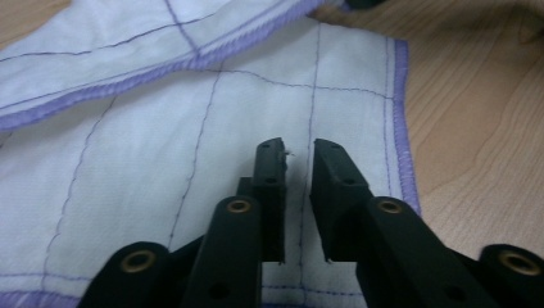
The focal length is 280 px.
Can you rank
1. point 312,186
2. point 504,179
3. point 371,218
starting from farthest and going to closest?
point 504,179 > point 312,186 > point 371,218

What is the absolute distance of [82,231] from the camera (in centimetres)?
10.5

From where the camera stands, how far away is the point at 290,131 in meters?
0.128

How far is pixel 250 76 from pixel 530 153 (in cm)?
13.5

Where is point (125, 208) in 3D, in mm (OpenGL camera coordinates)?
(-58, -21, -109)

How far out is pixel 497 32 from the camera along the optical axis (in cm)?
16.4

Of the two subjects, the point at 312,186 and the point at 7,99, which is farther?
the point at 7,99

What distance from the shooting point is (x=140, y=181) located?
11.5cm

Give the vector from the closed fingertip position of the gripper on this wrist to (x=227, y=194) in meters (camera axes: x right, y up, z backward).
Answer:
(-0.027, -0.009, 0.001)

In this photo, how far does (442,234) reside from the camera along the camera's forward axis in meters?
0.106

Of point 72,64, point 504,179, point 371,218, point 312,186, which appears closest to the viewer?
point 371,218

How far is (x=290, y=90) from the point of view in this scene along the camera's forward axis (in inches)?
5.51

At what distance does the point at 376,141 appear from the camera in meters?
0.126

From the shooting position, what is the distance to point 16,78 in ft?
0.451

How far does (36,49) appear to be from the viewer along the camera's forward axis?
0.485ft

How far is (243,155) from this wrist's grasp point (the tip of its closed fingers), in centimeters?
2.5

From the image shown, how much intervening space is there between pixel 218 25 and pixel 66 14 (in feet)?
0.289

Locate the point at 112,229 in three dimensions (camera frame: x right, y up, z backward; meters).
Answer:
(-0.061, -0.028, -0.105)

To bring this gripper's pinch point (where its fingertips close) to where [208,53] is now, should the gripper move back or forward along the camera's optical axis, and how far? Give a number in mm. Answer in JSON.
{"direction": "forward", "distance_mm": 35}

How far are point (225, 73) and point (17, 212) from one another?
0.106 metres

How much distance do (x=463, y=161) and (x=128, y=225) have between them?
0.142 metres

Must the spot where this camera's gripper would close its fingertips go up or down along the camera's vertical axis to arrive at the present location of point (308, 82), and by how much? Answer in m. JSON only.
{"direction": "up", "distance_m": 0.044}

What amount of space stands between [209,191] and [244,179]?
1.18 inches

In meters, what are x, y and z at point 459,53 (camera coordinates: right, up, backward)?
(0.105, 0.057, -0.155)

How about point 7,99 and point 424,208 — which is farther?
point 7,99

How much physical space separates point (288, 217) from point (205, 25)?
119mm

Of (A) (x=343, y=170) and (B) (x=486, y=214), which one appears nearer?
(A) (x=343, y=170)
